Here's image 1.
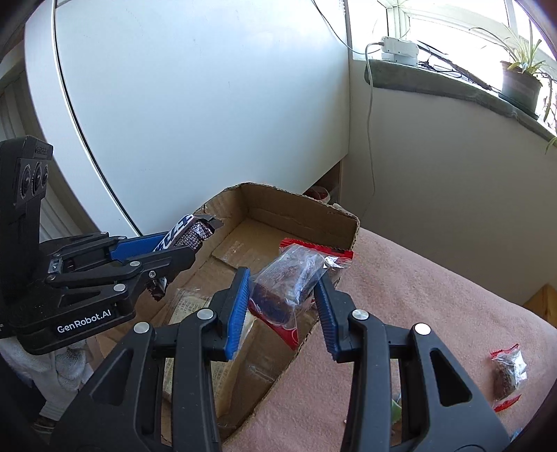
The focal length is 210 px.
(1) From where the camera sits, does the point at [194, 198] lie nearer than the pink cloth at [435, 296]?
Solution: no
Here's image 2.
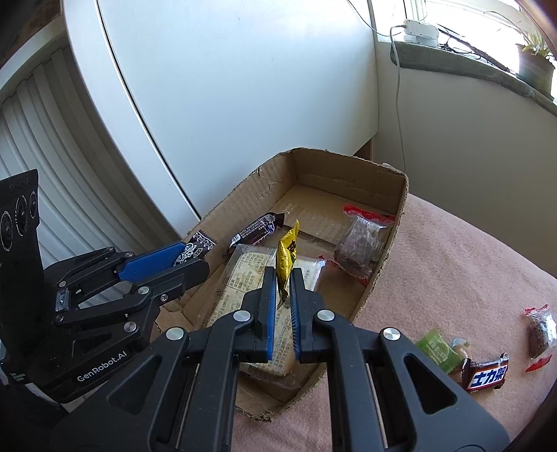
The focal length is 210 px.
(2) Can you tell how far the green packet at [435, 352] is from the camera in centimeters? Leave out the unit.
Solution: 12.2
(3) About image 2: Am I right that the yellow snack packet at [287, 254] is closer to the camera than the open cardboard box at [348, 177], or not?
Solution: yes
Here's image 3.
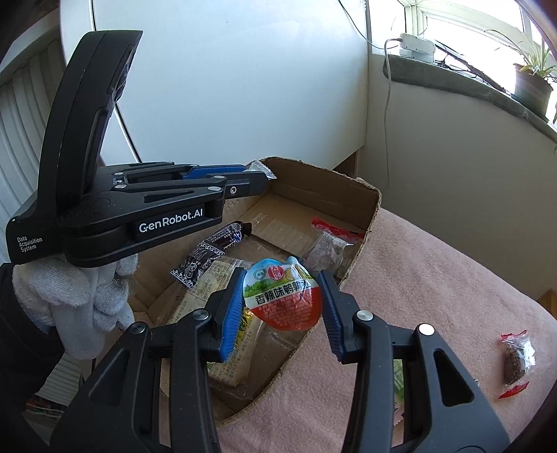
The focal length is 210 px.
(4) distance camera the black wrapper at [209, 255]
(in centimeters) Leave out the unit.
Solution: 18.0
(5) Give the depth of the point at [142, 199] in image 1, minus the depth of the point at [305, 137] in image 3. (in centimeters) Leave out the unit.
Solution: -19.3
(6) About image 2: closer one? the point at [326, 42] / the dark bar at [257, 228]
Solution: dark bar at [257, 228]
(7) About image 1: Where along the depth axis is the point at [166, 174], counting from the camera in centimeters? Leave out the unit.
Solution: 25.4
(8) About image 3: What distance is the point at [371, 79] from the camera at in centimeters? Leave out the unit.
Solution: 49.1
